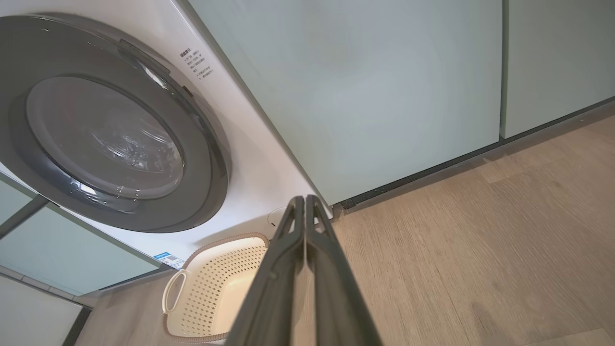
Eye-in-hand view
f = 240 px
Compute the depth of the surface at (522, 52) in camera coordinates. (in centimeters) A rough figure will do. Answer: roughly 39cm
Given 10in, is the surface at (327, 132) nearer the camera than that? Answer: no
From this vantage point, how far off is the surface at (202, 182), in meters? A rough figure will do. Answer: roughly 0.50m
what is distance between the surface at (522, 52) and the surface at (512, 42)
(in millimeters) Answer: roughly 31mm
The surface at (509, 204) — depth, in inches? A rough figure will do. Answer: roughly 20in
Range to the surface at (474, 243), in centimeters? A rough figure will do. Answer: roughly 48cm
